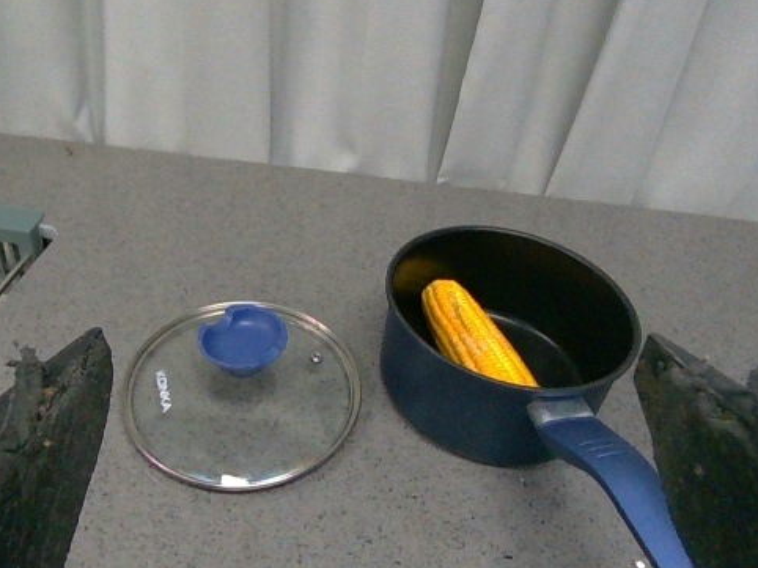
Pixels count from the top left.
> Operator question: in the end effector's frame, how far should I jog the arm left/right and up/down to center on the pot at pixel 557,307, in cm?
Right by 18.3 cm, down by 22.4 cm.
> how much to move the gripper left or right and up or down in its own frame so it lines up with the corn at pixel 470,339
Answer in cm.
Right by 9.9 cm, down by 20.5 cm.
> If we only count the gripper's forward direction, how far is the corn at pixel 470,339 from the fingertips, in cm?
About 25.7 cm.
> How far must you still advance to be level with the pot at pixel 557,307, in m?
About 0.319 m.
